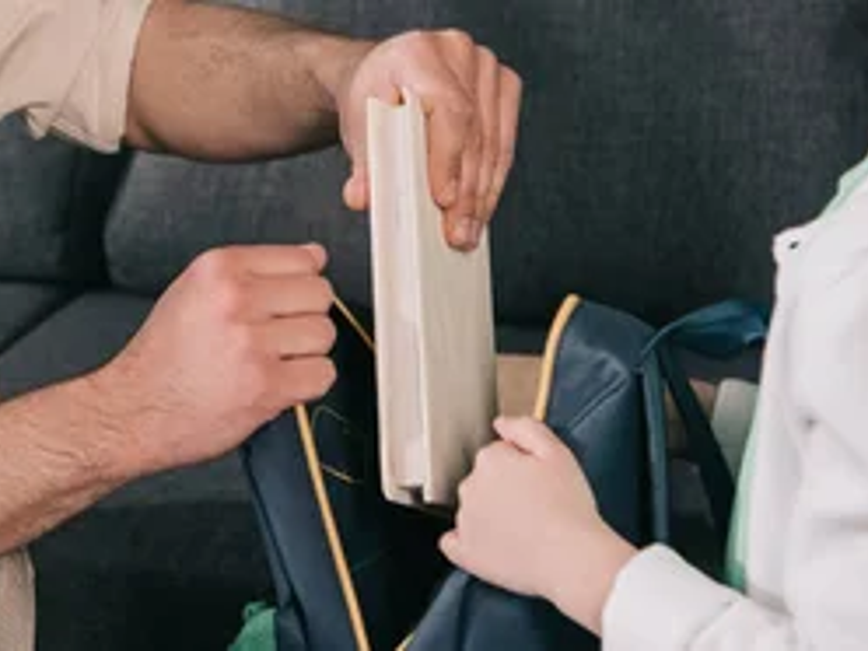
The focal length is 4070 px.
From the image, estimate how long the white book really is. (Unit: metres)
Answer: Roughly 0.19 m.
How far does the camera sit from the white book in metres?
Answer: Roughly 1.91 m.
